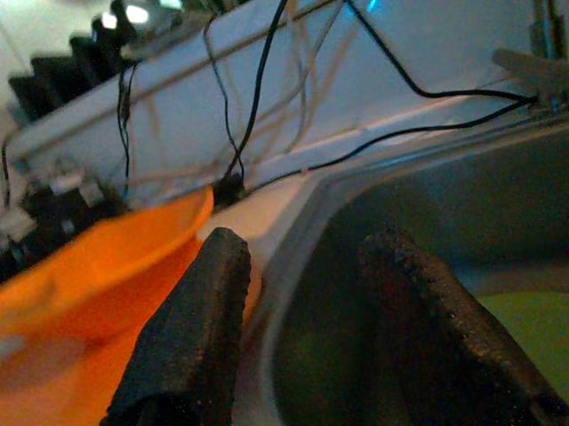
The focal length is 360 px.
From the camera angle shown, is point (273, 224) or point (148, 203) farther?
point (148, 203)

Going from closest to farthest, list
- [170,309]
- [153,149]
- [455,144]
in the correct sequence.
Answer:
[170,309] → [455,144] → [153,149]

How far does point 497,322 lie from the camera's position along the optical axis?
6.4 centimetres

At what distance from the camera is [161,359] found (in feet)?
0.189

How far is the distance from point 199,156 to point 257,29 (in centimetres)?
21.8

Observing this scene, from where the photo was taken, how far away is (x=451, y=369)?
0.062 metres

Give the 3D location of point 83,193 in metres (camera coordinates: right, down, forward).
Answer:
(-0.347, -0.026, 0.611)

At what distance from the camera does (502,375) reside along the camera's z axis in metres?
0.056

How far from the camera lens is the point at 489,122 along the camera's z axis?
41.2 cm

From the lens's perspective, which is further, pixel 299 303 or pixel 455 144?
pixel 455 144

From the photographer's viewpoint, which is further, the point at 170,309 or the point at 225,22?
the point at 225,22

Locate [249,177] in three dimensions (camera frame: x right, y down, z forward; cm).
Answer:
(-5.5, -4.9, 56.4)

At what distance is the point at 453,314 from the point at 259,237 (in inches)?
12.30

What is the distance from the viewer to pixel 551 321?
0.321m

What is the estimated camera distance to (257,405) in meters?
0.168

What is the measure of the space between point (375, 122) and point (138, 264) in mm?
377

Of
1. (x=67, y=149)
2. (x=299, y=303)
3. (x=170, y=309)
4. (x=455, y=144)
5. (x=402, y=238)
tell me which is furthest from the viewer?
(x=67, y=149)

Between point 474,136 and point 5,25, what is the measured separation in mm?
991

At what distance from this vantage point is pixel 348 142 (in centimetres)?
49.9

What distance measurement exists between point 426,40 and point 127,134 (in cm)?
48.7

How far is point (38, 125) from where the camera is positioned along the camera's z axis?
65.7 centimetres

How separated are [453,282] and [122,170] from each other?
67.3cm

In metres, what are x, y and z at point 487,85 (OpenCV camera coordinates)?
(0.241, -0.145, 0.415)
